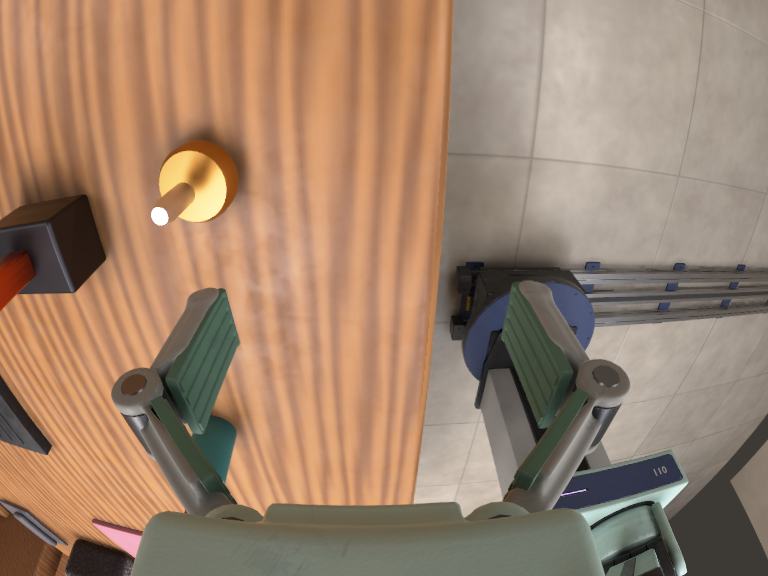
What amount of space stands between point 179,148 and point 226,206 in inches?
2.58

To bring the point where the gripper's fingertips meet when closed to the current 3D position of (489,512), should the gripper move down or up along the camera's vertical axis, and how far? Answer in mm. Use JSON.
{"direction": "down", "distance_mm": 32}

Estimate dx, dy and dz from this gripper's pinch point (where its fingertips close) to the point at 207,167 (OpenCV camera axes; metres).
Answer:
(-0.138, -0.107, 0.156)

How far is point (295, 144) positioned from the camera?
31.5cm

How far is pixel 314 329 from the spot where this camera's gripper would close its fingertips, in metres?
0.298

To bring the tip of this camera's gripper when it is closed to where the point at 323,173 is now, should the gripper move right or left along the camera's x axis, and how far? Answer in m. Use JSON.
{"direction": "left", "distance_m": 0.047}

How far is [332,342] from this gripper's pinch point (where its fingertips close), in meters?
0.307

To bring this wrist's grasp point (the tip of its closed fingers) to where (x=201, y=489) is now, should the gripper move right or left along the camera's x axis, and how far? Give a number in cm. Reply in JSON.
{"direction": "left", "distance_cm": 3.3}

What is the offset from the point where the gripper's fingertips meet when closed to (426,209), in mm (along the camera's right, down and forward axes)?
(43, -79, 216)

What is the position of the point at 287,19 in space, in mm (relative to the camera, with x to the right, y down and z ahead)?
(-75, -210, 256)

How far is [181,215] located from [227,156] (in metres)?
0.066

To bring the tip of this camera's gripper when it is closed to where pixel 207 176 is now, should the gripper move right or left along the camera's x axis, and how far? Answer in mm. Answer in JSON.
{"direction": "left", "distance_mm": 140}

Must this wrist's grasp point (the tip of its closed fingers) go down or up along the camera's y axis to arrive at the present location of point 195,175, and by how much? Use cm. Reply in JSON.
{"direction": "up", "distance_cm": 10.1}

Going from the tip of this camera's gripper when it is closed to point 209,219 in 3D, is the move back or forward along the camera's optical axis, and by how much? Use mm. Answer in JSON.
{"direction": "forward", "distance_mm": 184}

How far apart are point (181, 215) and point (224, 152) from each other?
0.220ft

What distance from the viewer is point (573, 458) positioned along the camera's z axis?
7.9cm

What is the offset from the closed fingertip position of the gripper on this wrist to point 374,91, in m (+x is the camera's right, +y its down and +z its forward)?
(-0.002, -0.166, 0.157)

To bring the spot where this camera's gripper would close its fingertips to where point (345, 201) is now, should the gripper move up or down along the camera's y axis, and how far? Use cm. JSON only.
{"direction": "up", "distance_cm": 8.5}

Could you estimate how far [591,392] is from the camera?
0.284 ft

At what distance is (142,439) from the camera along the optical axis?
0.293 ft
